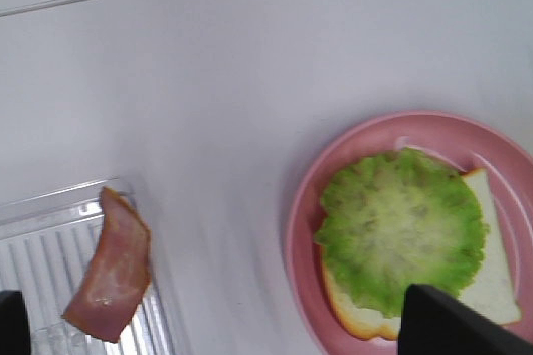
In the approach direction, what's the distance between the fingertips and the bread slice seen at x=490, y=295? Answer in centimetres. -> 20
Can you see if the bread slice seen at x=490, y=295 is left of the fingertips? Write 1 for yes and 0 for no. -> 0
